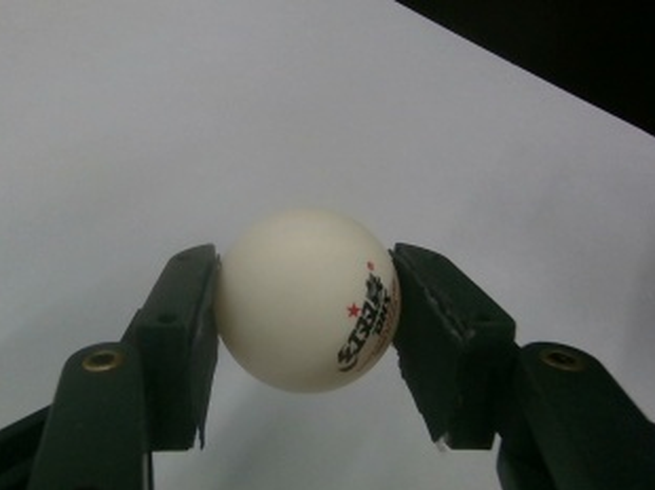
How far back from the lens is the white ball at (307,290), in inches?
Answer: about 2.8 inches
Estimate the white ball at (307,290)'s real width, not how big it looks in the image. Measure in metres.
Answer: about 0.032 metres
